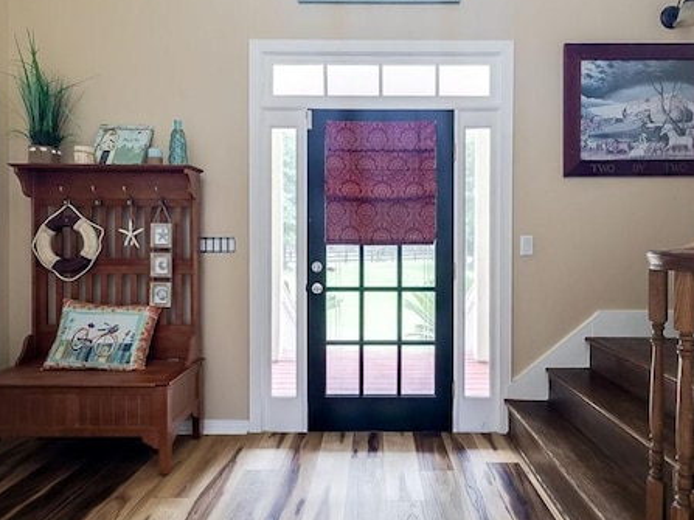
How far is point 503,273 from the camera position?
3.09 m

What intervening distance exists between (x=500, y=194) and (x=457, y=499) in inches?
69.6

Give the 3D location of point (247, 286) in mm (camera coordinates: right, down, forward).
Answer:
(-615, 165, 3197)

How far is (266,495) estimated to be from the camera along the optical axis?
2443 millimetres

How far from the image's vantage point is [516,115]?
10.1 feet

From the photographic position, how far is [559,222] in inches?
121

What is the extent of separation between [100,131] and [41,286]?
101cm

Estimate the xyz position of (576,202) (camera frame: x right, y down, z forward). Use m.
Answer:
(1.46, -0.36, 3.07)

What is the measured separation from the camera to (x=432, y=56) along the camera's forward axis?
3081 millimetres

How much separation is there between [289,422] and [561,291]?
1917 mm

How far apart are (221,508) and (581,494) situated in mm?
1574

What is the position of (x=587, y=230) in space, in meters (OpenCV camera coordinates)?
(1.53, -0.19, 3.07)

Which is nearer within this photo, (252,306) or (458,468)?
(458,468)

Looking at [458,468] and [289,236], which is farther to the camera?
[289,236]

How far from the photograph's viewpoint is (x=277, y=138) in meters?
3.21

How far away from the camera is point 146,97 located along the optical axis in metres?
3.22

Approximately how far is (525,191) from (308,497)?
2144 millimetres

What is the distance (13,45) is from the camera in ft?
10.7

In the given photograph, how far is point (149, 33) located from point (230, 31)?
0.50 meters

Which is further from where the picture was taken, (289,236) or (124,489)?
(289,236)

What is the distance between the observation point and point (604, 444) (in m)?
2.27
